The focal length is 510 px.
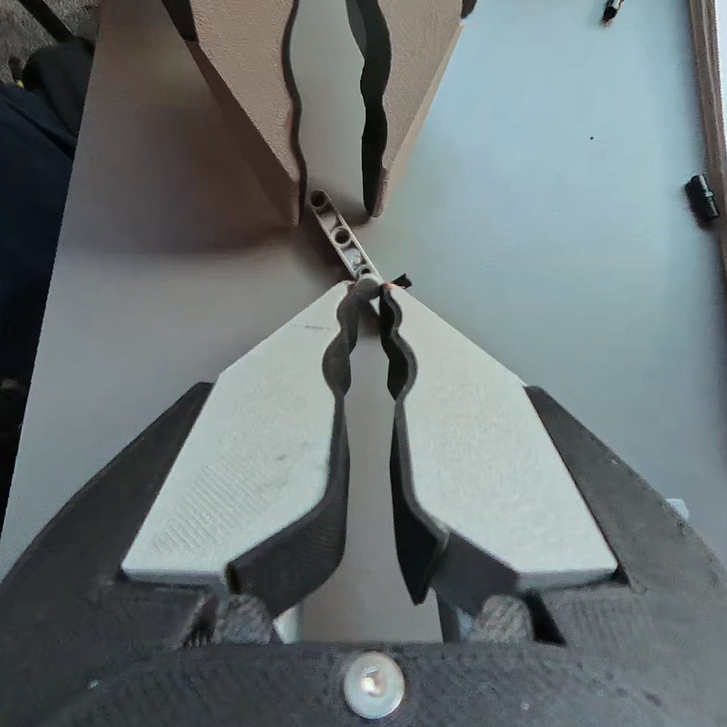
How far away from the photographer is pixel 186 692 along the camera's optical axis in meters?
0.051

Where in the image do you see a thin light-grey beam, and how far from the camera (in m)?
[344, 238], 0.177 m

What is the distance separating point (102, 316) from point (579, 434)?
16.4 cm

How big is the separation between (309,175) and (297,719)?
168mm

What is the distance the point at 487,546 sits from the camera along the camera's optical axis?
0.068 meters

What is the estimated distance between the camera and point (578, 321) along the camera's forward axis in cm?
17.0

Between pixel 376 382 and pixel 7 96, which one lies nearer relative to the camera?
pixel 376 382

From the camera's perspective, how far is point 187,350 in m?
0.178

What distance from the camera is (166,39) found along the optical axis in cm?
19.2

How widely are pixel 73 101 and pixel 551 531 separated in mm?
451

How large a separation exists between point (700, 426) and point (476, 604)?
132 millimetres

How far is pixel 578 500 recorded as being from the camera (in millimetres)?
74

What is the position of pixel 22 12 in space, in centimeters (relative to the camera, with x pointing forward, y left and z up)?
(103.3, 71.2, 73.6)

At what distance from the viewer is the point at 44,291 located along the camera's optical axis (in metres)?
0.268

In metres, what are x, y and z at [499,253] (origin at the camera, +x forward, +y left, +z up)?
(0.174, -0.048, 0.039)

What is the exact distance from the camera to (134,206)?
0.185 metres

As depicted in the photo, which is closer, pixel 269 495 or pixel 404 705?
pixel 404 705
